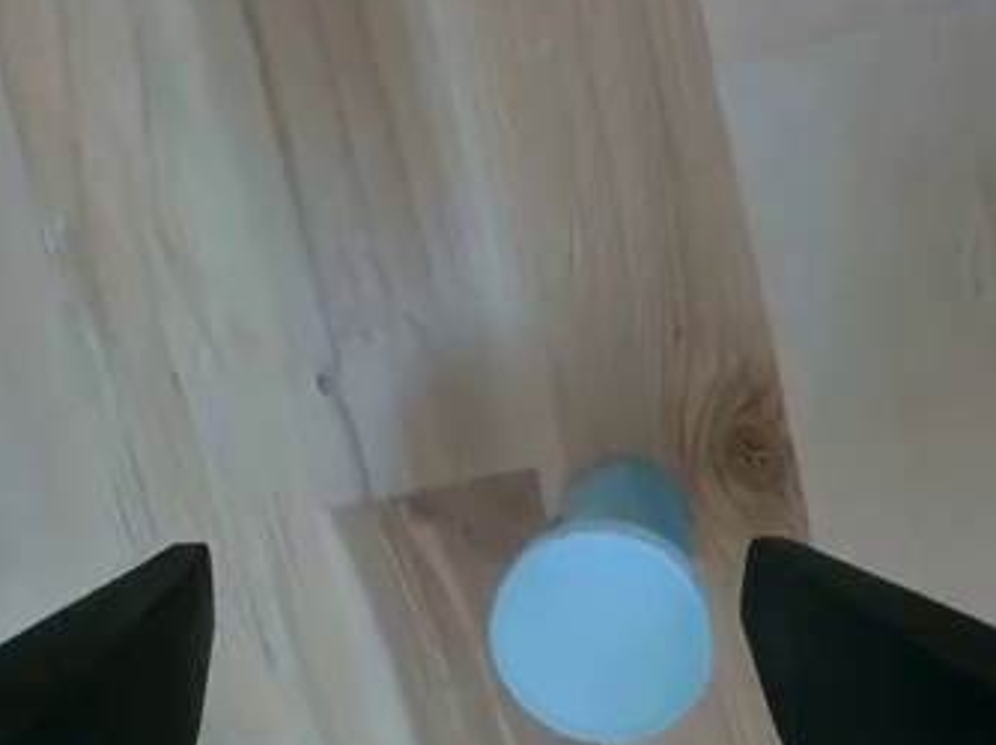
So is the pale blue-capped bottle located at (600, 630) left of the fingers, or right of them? To grasp the pale blue-capped bottle located at (600, 630), the jaws have to slide right.
